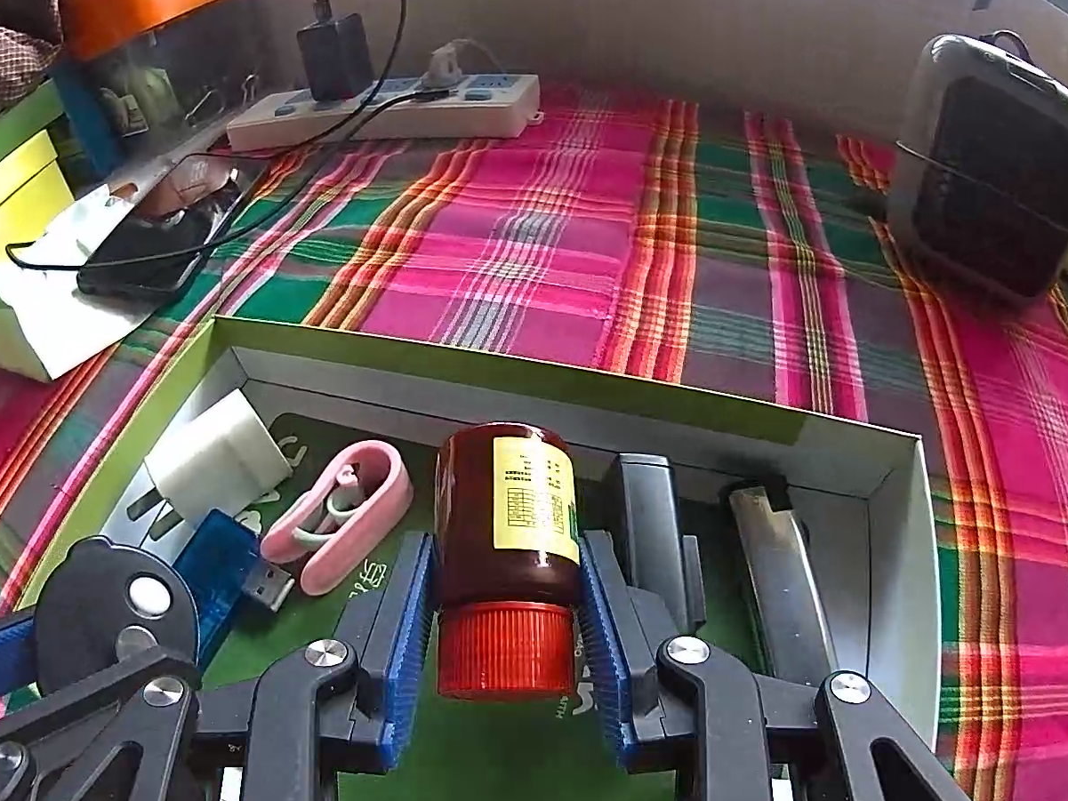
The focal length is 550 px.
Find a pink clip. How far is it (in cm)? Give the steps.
Location: (361, 494)
Opposite edges: (313, 487), (375, 545)
Size in the image = sqrt((375 - 313)**2 + (545 - 487)**2) = 85 px
Physical size ~ 2.5 cm
Distance = focal length * physical size / size in the image = 550 * 2.5 / 85 = 16.2 cm
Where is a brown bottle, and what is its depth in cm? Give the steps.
Location: (504, 494)
Opposite edges: (437, 561), (579, 561)
Size in the image = 579 - 437 = 142 px
Physical size ~ 2.8 cm
Distance = focal length * physical size / size in the image = 550 * 2.8 / 142 = 10.8 cm
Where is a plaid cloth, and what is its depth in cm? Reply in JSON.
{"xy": [643, 237], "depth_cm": 24.7}
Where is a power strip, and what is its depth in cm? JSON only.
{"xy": [485, 105], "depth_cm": 32.0}
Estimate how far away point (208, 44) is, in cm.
42.5
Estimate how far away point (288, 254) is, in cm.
25.8
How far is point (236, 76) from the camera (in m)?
0.48
